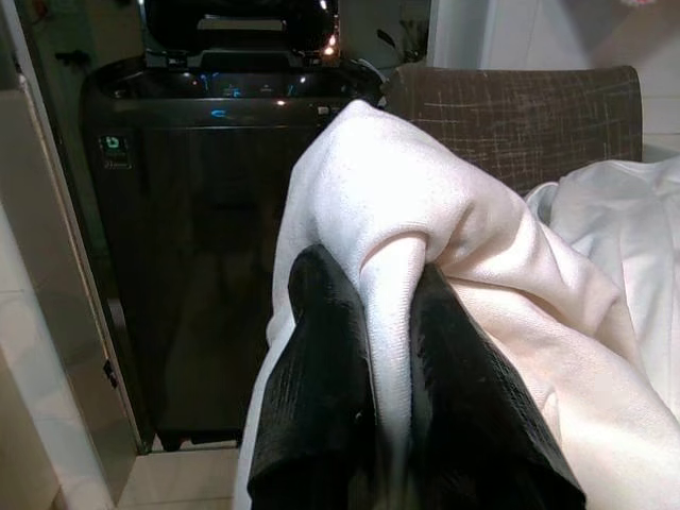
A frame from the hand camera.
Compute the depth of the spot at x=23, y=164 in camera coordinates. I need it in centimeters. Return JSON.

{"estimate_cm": 66.8}

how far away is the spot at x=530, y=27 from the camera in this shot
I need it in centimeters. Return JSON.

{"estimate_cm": 60.1}

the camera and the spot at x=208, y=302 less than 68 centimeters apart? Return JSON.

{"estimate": false}

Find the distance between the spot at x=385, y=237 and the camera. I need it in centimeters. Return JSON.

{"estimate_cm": 7.6}

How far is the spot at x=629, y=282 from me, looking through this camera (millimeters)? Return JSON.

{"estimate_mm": 253}

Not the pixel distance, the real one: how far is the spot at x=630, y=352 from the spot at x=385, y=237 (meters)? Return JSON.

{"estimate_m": 0.099}

